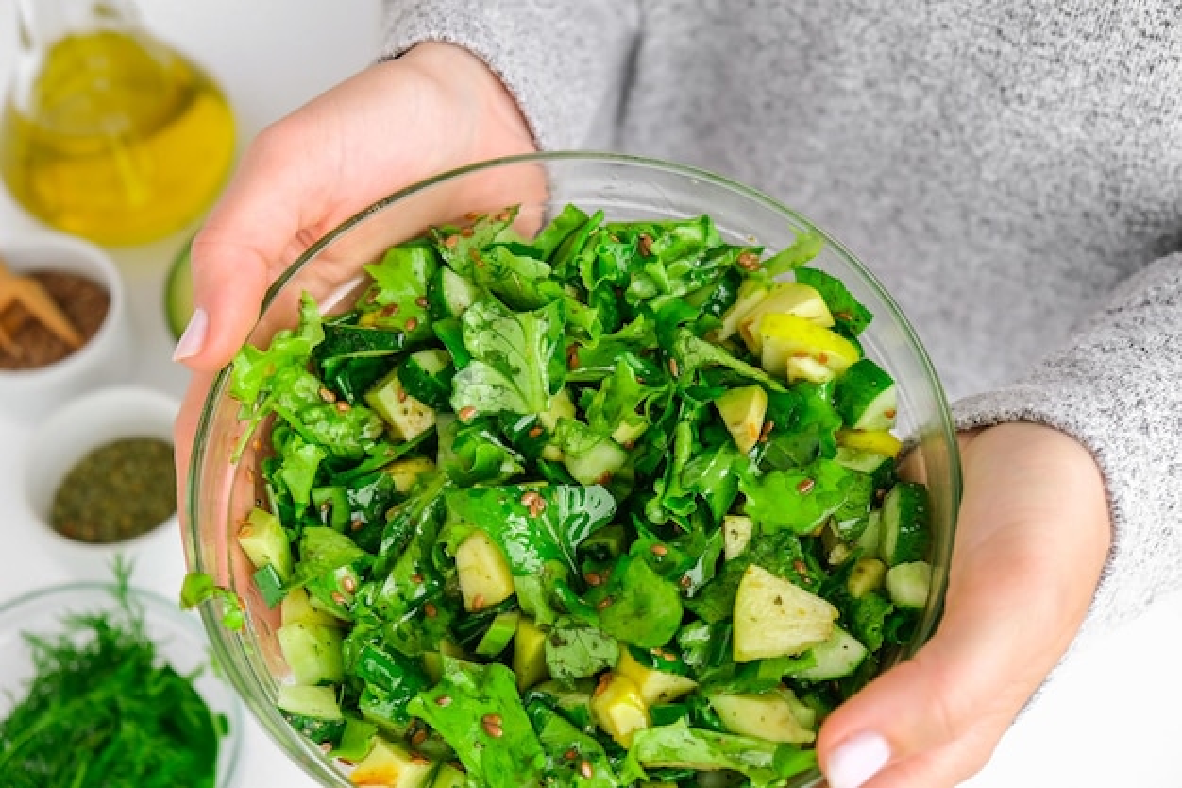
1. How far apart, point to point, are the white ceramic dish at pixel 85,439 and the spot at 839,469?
12.3 inches
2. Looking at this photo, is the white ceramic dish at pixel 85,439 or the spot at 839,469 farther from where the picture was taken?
the white ceramic dish at pixel 85,439
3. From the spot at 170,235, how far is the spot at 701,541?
12.8 inches
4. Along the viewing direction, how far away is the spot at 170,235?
29.7 inches
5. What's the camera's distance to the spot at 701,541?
20.5 inches
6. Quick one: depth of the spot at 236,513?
21.3 inches
